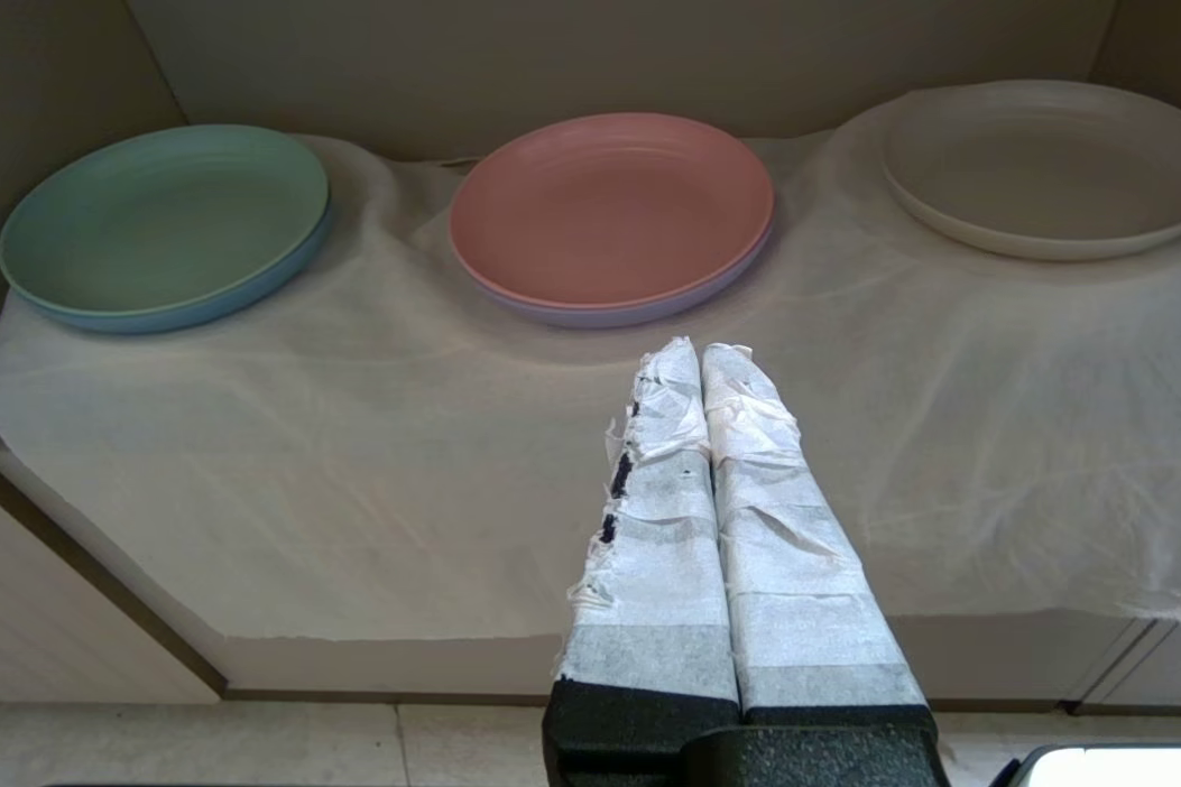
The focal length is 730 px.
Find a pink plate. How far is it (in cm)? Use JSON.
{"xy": [612, 210], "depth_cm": 47.3}
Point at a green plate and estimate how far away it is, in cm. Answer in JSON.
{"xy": [163, 219], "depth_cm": 48.1}
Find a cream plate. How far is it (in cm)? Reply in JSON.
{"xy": [1052, 163], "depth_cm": 48.4}
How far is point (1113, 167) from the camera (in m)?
0.470
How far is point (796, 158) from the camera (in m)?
0.555
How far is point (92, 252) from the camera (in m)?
0.449
